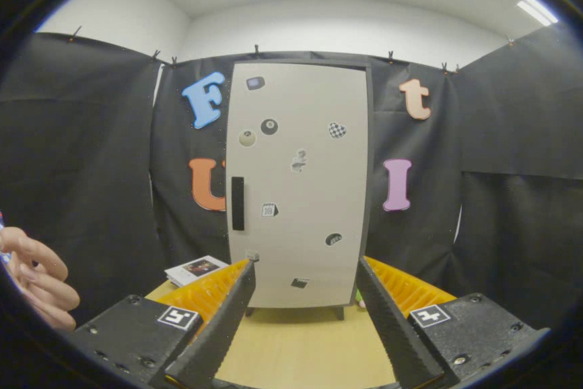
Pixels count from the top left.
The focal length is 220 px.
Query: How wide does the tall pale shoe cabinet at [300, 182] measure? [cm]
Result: 37.2
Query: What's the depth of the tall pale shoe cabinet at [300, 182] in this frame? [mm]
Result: 560
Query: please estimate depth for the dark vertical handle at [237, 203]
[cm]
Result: 56.0
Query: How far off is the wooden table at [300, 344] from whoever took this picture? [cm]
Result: 50.8
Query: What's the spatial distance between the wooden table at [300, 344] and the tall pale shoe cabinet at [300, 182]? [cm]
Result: 57.5
